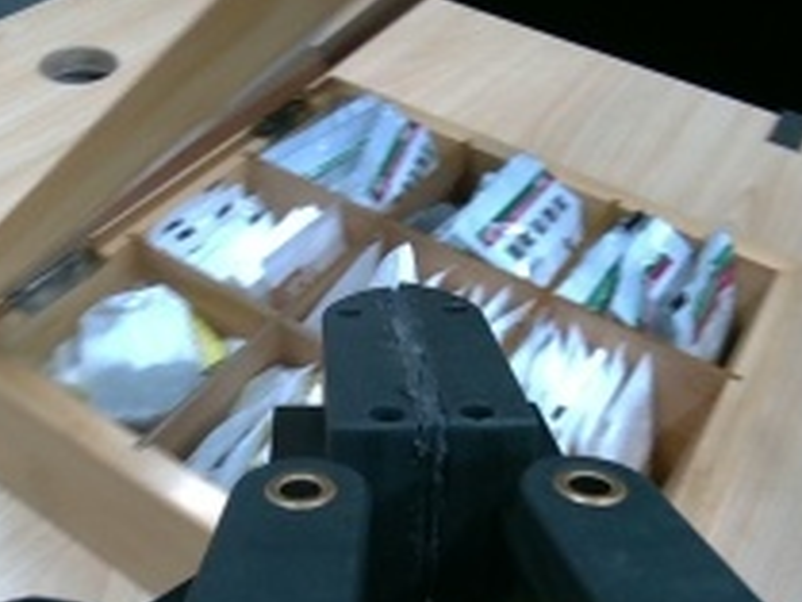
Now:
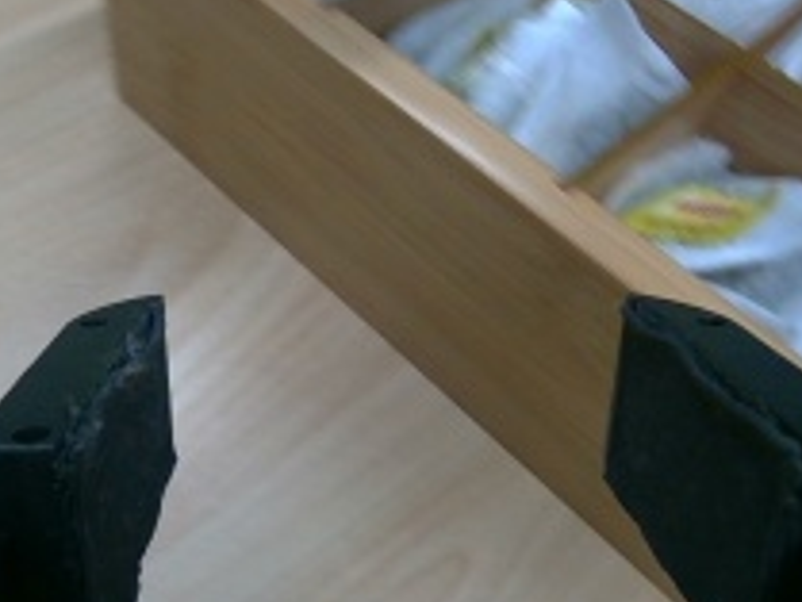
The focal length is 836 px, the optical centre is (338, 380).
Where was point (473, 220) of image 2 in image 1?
hidden
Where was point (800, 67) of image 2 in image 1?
hidden
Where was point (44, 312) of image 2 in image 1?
out of view
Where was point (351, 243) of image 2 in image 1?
hidden
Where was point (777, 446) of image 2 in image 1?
on the gripper
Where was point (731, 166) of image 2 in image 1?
hidden
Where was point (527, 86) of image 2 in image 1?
hidden
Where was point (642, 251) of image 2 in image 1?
out of view
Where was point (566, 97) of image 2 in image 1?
hidden
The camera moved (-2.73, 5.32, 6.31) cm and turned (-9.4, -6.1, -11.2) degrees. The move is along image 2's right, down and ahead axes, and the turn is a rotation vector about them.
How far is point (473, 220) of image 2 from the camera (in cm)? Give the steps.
In image 1: hidden, so can't triangulate
Depth by eye ≈ 17.5 cm
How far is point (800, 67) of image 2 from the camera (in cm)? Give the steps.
In image 1: hidden, so can't triangulate
Depth by eye ≈ 19.4 cm
